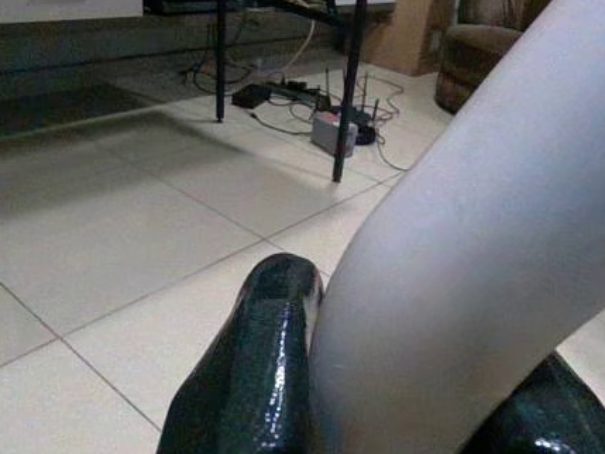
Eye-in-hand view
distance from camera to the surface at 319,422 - 6.8cm
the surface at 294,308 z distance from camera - 6.9cm
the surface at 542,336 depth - 5.8cm
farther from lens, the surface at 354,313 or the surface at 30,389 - the surface at 30,389
